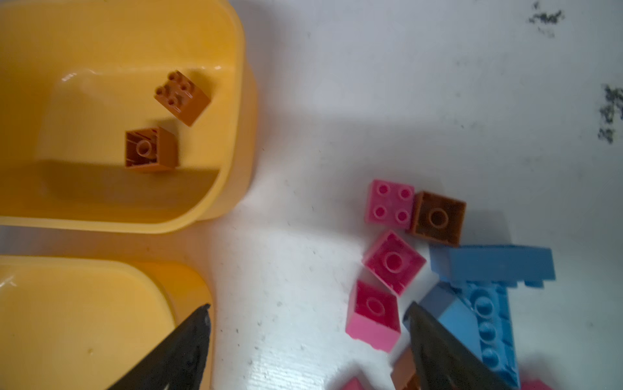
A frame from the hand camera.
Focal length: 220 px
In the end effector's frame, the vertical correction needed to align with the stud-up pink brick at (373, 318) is 5 cm down.
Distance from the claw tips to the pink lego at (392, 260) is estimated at 9 cm.
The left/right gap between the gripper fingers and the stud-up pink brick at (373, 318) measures 4 cm to the right.
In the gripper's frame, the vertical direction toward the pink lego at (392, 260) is down.
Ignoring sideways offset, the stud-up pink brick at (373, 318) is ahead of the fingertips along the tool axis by 3 cm.
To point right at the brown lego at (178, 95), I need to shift 12 cm to the left and 7 cm up.
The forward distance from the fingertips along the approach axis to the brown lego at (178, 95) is 15 cm.
